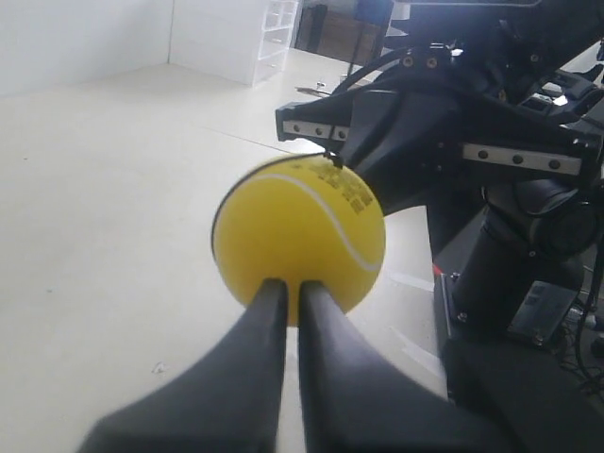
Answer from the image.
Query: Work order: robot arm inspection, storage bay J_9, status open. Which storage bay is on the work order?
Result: The work order lists storage bay J_9.
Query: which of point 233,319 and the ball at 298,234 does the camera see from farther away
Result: Point 233,319 is further away.
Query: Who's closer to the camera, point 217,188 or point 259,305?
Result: Point 259,305 is closest.
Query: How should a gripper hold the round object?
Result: Close on it from opposite sides with a gentle, even squeeze so it doesn't slip or roll away.
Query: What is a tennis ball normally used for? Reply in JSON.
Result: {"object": "tennis ball", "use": "being hit with rackets in the game of tennis"}
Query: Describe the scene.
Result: A yellow ball with a pale curved line is in front of a large, pale, flat surface. A black robot arm with cables reaches in from the right, and dark gripper fingers show at the bottom. White furniture stands in the background.
